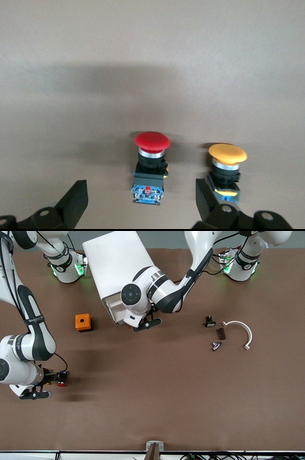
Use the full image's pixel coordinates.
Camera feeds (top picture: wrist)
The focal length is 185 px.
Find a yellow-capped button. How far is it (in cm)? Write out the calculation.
Position in the image: (228, 153)
Edge pixels: (209, 151), (246, 158)
Span in pixels = sqrt((246 - 209)^2 + (158 - 151)^2) = 38 px
Physical span ≈ 3.8 cm
Depth = focal length * physical span / span in pixels = 185 * 3.8 / 38 = 18.5 cm
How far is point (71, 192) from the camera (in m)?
0.127
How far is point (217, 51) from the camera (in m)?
0.195
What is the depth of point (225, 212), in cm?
10.0
